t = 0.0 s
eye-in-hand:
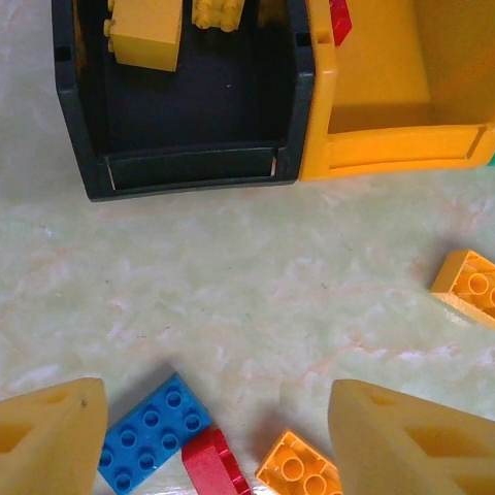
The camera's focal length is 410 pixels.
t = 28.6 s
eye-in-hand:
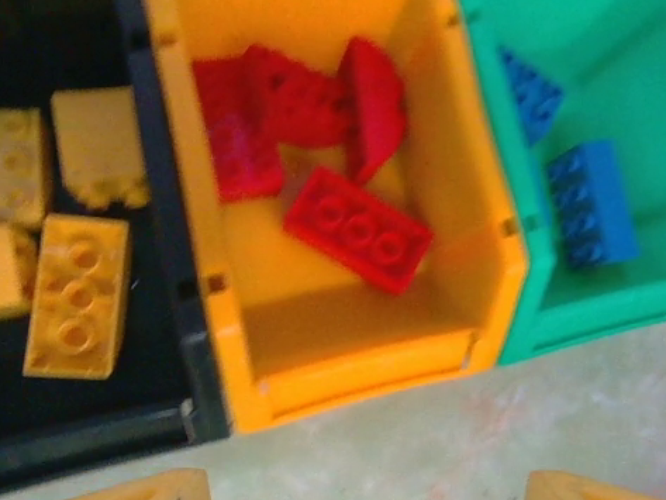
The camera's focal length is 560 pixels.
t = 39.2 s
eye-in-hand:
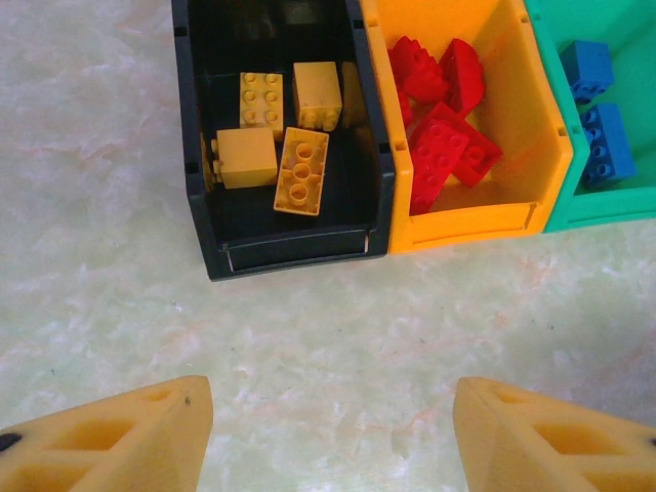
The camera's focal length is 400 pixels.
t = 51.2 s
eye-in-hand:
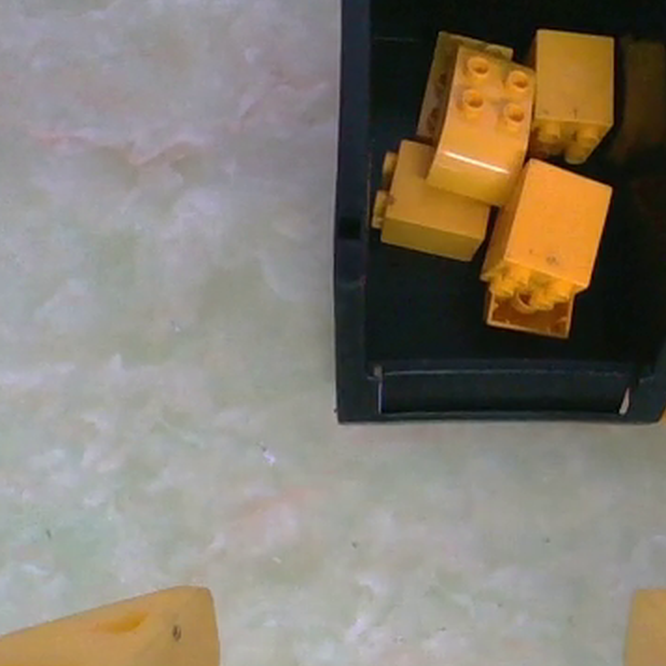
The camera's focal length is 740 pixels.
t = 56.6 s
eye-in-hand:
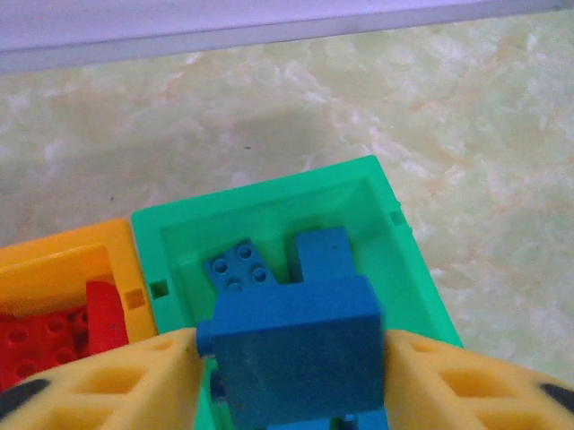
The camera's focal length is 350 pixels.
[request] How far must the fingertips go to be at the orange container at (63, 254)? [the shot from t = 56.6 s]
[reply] 0.100 metres.
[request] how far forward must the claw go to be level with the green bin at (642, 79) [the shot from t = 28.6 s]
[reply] 0.231 metres.
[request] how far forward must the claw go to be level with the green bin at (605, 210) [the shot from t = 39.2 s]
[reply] 0.213 metres.
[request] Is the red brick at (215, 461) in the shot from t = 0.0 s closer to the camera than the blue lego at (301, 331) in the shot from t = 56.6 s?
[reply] No.
